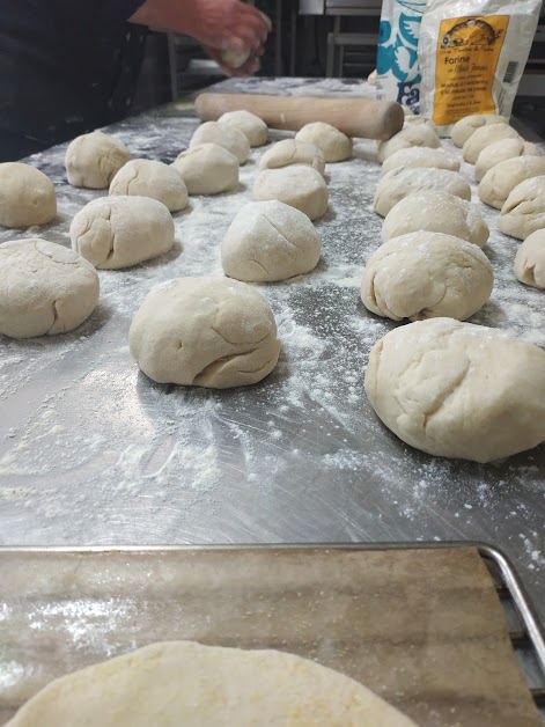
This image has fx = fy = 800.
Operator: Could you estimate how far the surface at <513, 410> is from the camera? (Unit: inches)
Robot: approx. 30.4 in
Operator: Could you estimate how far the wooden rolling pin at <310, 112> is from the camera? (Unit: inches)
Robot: approx. 62.3 in
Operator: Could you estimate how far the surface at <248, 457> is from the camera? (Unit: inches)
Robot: approx. 31.8 in
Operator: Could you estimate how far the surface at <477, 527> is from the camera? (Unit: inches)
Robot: approx. 29.5 in
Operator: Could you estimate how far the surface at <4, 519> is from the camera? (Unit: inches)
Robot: approx. 29.6 in
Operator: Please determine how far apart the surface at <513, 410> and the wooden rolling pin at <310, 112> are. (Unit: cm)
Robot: approx. 98.8 cm
